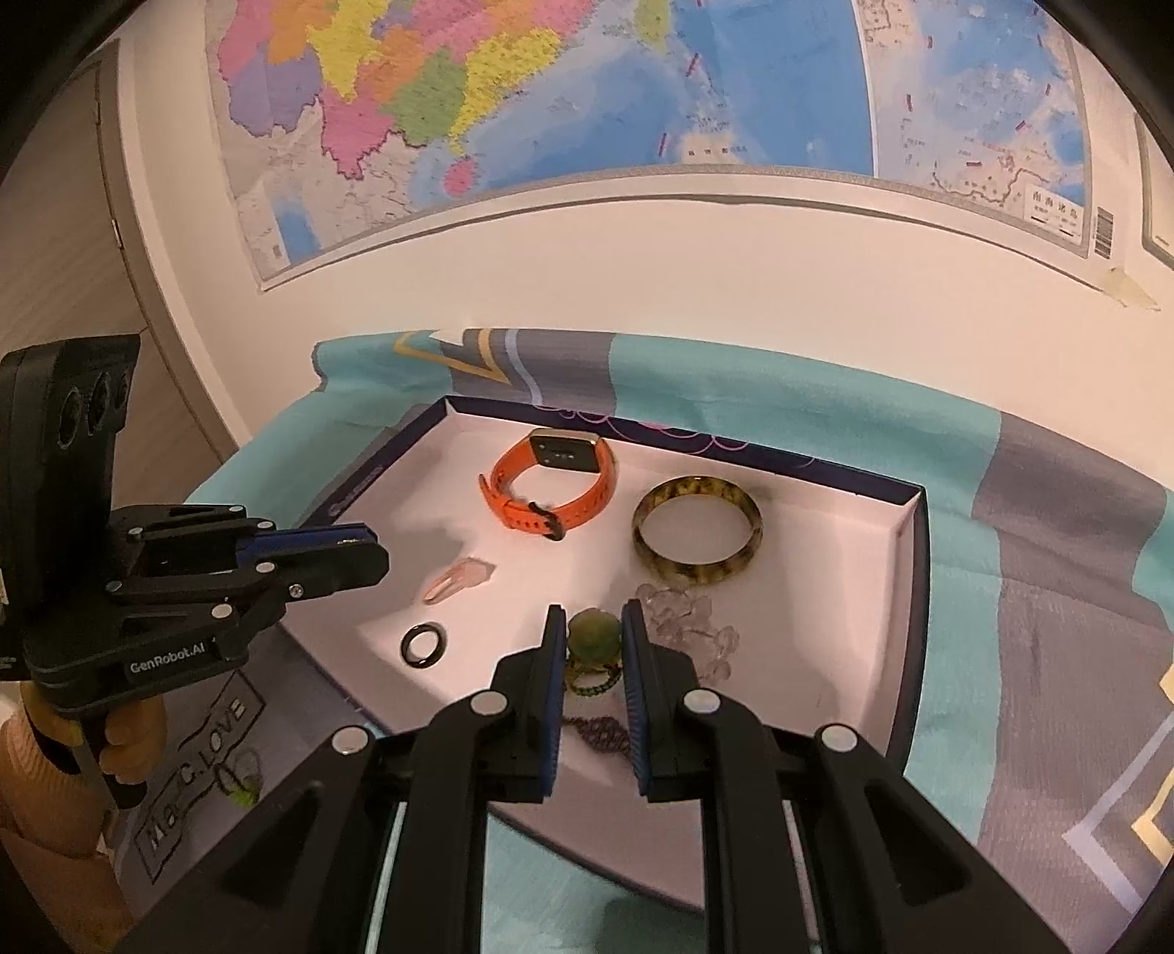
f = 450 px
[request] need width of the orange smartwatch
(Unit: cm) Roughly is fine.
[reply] 7 cm.
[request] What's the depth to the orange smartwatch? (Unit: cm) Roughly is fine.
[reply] 24 cm.
